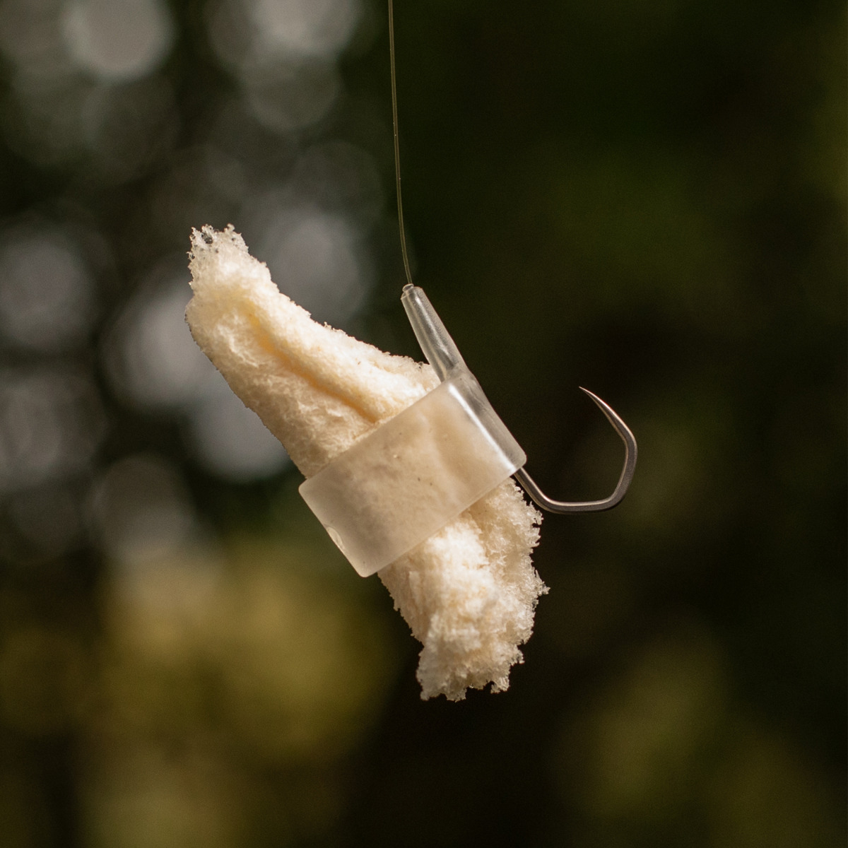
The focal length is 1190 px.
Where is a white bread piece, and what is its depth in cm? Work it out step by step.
Position in the image: (338, 411)
Endpoints: (192, 232), (521, 658)
Size in the image = √((521 - 192)² + (658 - 232)²) = 538 px
Actual size ≈ 3.6 cm
Distance = focal length · actual size / size in the image = 1190 · 3.6 / 538 = 8.0 cm
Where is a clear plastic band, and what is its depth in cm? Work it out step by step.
Position in the image: (414, 475)
Endpoints: (329, 534), (497, 415)
Size in the image = √((497 - 329)² + (534 - 415)²) = 206 px
Actual size ≈ 1.3 cm
Distance = focal length · actual size / size in the image = 1190 · 1.3 / 206 = 7.5 cm
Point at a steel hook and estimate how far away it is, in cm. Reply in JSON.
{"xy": [622, 479], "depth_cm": 8.4}
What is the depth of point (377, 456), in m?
0.076
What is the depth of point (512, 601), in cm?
8.1
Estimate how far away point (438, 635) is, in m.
0.076
